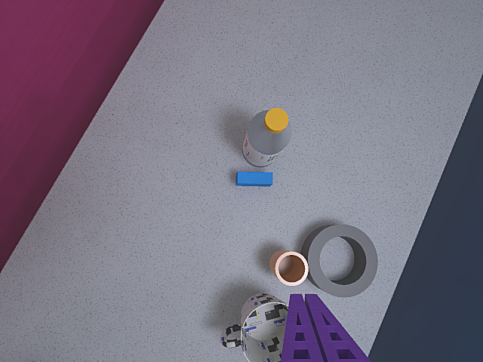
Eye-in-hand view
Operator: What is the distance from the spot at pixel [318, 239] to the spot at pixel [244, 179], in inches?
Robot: 6.0 inches
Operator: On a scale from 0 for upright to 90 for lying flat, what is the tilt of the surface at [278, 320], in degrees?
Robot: 90 deg
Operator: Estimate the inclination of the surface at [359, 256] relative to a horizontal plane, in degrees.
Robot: 90 deg
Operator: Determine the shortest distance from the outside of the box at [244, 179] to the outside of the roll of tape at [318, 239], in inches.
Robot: 4.2 inches
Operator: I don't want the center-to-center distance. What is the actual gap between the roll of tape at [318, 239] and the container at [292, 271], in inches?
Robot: 0.3 inches
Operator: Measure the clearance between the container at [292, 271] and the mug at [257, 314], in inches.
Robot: 0.9 inches
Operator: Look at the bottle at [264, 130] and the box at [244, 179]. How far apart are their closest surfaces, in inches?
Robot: 0.5 inches
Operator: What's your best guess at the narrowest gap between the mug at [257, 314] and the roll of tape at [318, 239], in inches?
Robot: 2.2 inches
